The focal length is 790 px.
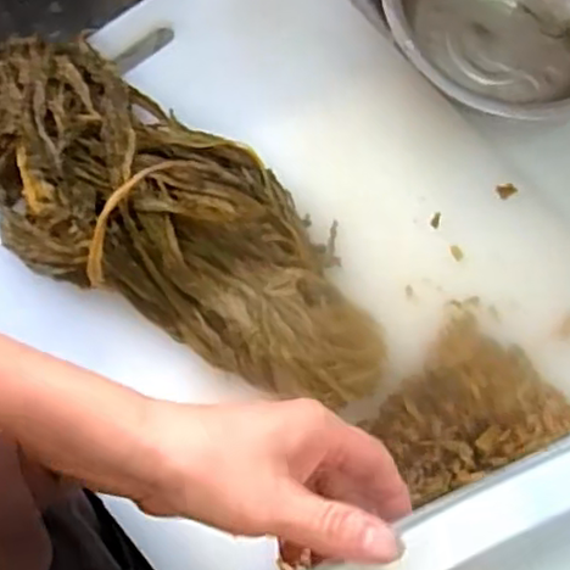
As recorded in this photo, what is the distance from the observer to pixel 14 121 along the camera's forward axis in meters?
0.483

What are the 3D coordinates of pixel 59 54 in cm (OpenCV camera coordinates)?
(-14.4, -14.7, 50.7)

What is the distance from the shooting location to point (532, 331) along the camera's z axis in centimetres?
48.5

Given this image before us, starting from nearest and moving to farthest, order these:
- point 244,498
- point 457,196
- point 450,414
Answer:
point 244,498
point 450,414
point 457,196

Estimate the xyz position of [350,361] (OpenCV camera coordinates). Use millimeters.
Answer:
(36, 42, 430)

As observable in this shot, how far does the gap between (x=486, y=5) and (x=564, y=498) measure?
365mm

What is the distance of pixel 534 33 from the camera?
0.556 metres

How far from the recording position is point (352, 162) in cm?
52.3

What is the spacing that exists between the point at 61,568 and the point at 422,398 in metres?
0.215

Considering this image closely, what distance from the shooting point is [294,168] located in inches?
20.78

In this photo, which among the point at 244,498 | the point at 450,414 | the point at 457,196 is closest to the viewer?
the point at 244,498

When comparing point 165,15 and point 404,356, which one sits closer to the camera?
point 404,356

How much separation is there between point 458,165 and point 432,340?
0.392 feet

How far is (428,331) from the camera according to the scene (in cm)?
48.4

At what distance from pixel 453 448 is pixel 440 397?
0.030 metres

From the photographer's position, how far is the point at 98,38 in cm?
54.4

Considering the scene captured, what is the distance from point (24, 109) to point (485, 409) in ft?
1.079

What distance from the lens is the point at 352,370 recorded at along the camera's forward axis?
1.411 ft

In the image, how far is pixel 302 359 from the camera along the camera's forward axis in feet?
1.401

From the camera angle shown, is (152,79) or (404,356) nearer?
(404,356)

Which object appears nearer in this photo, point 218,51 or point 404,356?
point 404,356

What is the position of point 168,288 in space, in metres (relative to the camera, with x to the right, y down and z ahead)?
(-0.070, 0.002, 0.475)

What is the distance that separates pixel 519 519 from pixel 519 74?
1.081ft
